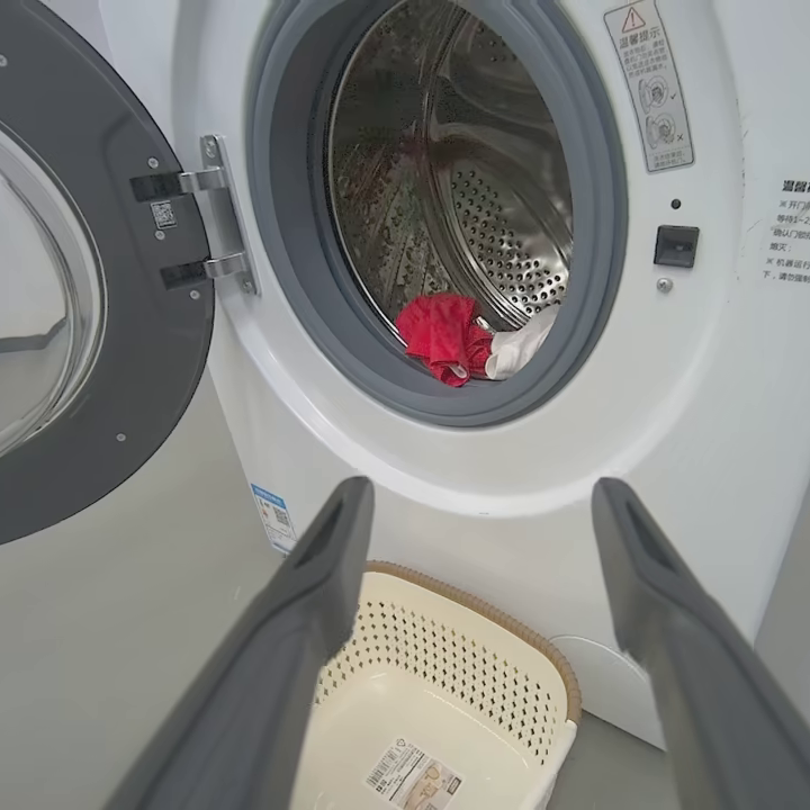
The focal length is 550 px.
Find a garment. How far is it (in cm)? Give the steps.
Location: (443, 335)
Edge pixels: (408, 355), (477, 324)
Size in pixels = √((477 − 408)² + (355 − 324)²) = 76 px
Real size ≈ 8.0 cm
Distance = focal length × real size / size in pixels = 550 × 8.0 / 76 = 57.9 cm
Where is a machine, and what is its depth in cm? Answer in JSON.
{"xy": [68, 217], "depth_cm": 41.6}
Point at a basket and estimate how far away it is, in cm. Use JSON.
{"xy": [448, 693], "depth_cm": 56.6}
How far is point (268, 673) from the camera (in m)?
0.061
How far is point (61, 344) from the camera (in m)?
0.446
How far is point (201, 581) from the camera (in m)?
0.758
